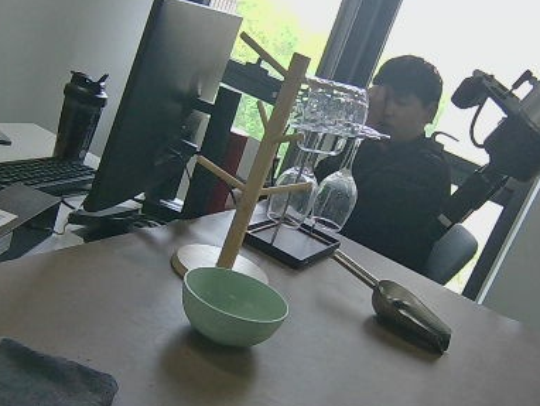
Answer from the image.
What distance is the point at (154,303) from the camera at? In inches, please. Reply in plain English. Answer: It's 32.4 in away.
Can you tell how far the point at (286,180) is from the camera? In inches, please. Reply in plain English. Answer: About 45.2 in from the camera.
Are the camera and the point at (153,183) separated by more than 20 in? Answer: Yes.
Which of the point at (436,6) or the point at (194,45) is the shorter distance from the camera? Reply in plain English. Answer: The point at (194,45) is nearer.
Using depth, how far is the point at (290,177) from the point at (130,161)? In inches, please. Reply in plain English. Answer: roughly 10.9 in
